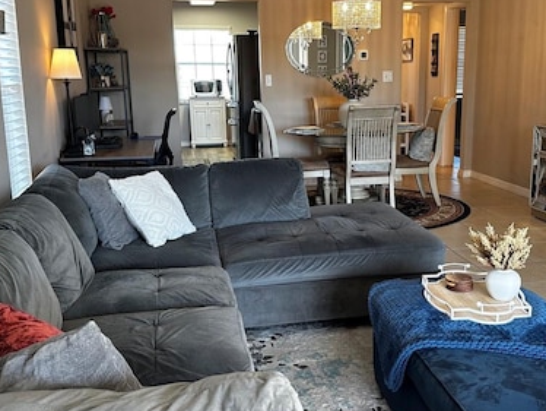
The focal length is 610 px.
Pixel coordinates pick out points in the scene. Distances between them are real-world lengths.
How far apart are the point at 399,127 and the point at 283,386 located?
4.73 meters

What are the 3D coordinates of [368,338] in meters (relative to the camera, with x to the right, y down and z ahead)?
(0.49, 0.67, 3.07)

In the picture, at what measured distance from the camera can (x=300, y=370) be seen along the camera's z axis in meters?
2.76

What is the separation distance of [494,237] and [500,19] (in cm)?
528

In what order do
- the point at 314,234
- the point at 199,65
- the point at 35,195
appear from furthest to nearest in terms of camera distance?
the point at 199,65, the point at 314,234, the point at 35,195

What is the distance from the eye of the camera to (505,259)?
212cm

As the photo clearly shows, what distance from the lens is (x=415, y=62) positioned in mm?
9015

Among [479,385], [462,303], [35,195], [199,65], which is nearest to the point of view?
[479,385]

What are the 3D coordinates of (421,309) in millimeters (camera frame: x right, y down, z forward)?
(534, 373, 2170)

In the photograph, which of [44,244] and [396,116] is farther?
[396,116]

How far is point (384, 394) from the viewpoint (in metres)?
2.46

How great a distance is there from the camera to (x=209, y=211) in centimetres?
368

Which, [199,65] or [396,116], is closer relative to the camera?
[396,116]

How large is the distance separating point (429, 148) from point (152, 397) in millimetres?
5012

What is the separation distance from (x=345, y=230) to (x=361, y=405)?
3.72ft

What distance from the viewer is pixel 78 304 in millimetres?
2482

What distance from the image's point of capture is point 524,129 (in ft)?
20.6

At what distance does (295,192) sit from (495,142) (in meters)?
4.03

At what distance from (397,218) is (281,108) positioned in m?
3.85

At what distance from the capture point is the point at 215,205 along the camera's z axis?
3690 millimetres

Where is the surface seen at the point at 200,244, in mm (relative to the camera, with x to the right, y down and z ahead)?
(-379, 208, 3271)

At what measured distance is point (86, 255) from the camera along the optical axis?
2.86 metres
